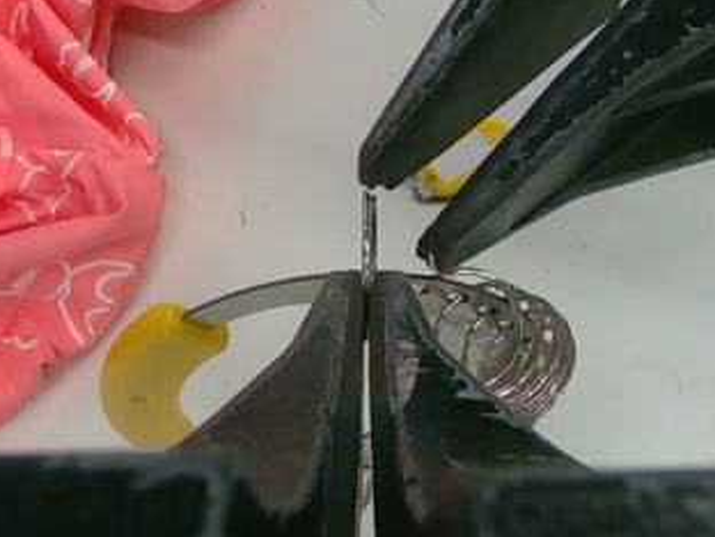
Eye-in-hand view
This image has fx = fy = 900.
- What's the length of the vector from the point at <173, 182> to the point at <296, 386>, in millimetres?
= 336
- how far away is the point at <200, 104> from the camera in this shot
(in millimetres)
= 437
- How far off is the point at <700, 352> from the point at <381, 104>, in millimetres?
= 182
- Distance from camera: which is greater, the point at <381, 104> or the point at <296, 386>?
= point at <381, 104>
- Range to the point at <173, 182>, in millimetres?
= 419
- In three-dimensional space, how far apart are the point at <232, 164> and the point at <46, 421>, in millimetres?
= 137
